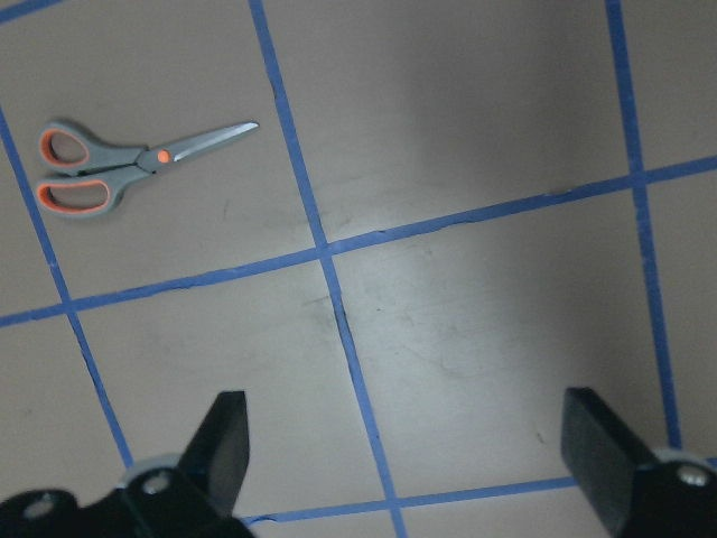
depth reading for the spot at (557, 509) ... 45.0 centimetres
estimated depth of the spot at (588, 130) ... 37.0 centimetres
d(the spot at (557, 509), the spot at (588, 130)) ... 31.6 centimetres
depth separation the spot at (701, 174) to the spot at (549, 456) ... 7.1 centimetres
